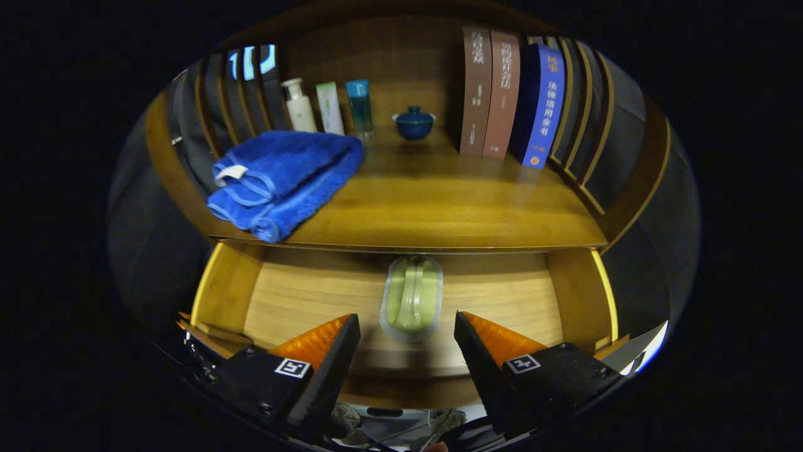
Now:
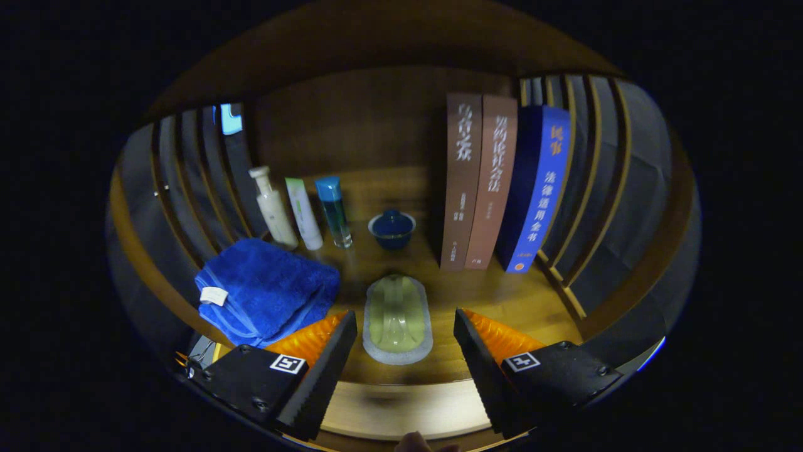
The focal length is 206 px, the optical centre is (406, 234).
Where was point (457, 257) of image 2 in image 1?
[475, 140]
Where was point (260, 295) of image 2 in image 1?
[283, 159]
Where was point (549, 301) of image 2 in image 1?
[567, 195]
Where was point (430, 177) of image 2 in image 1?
[449, 92]
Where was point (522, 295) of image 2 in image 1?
[540, 184]
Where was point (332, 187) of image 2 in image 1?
[361, 86]
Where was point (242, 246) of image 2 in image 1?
[267, 135]
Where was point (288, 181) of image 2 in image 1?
[319, 86]
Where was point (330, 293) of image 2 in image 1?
[353, 163]
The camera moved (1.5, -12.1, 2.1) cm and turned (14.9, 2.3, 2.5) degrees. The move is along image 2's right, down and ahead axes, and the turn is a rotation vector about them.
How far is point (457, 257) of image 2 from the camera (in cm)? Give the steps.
In image 1: (475, 140)
Lens distortion: too large to triangulate
Depth ≈ 28.4 cm
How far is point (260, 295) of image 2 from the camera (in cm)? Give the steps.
In image 1: (283, 159)
Lens distortion: too large to triangulate
Depth ≈ 18.0 cm
